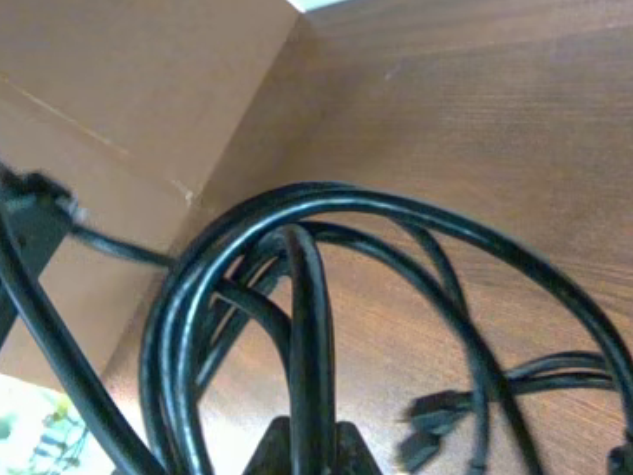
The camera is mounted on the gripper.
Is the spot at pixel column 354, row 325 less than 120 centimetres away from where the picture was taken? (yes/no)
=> Yes.
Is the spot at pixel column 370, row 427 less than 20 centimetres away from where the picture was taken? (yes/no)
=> No.
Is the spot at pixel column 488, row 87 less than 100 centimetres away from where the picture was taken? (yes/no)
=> Yes.
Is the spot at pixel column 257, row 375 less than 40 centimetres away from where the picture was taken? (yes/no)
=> No.
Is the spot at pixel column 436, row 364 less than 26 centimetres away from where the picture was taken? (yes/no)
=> No.
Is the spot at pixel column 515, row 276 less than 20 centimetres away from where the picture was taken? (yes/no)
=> No.
